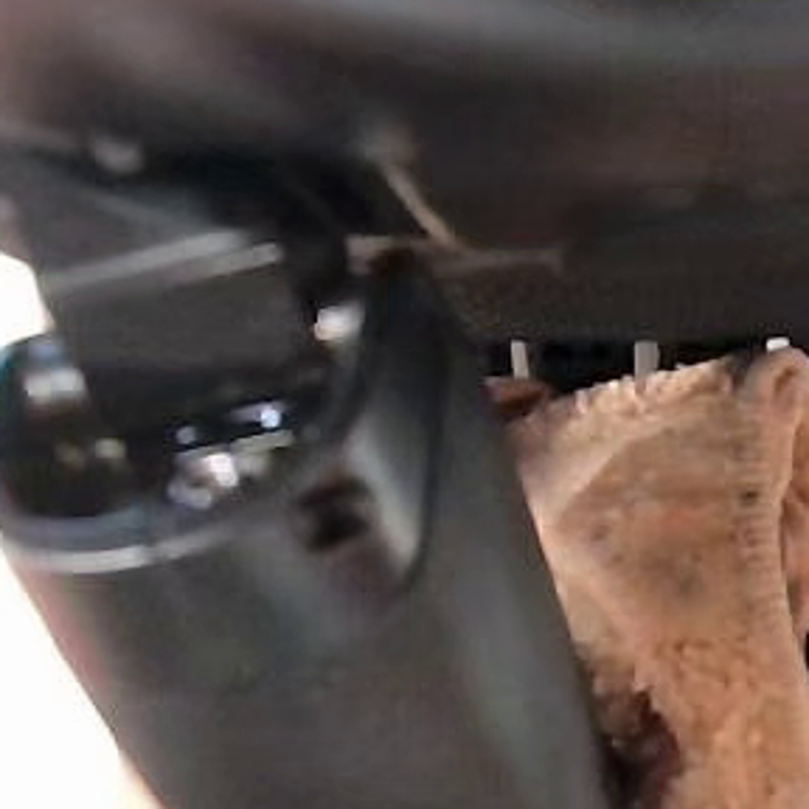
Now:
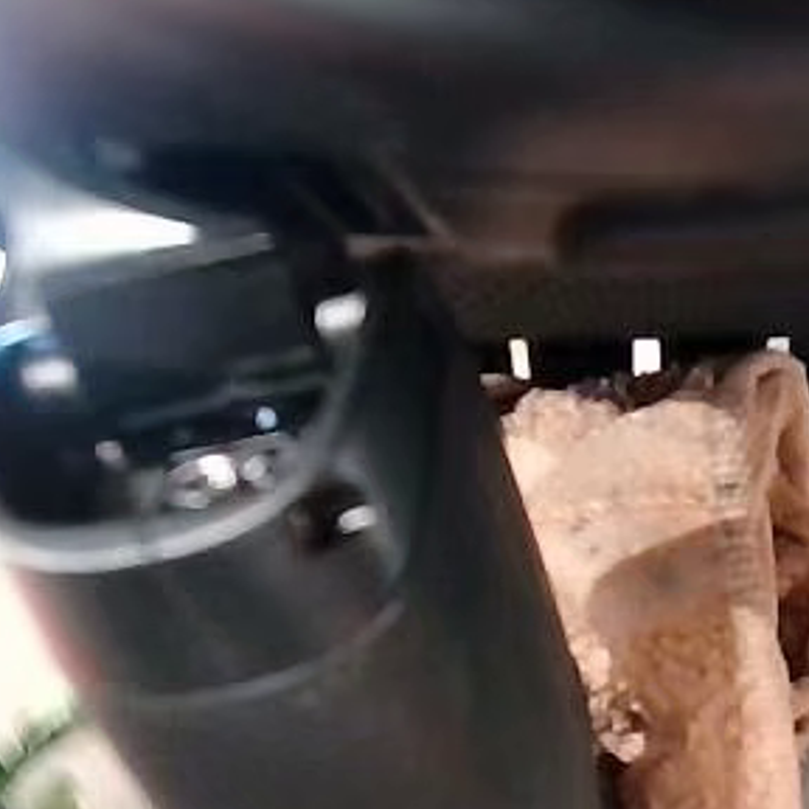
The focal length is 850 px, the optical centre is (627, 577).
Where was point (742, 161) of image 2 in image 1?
on the gripper
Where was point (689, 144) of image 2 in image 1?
on the gripper
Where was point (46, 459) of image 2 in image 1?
on the gripper
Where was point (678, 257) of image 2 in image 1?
on the gripper
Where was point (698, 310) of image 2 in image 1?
on the gripper
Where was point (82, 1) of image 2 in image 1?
on the gripper
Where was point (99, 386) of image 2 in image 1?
on the gripper
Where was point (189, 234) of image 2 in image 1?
moved
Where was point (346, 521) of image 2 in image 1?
moved
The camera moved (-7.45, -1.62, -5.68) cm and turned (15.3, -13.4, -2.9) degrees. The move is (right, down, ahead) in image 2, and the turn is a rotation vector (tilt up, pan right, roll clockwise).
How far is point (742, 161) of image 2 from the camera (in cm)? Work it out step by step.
Match in image 1: it moves with the camera, so can't triangulate
Depth by eye ~ 5.2 cm
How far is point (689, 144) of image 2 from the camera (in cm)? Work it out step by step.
Match in image 1: it moves with the camera, so can't triangulate
Depth by eye ~ 5.1 cm
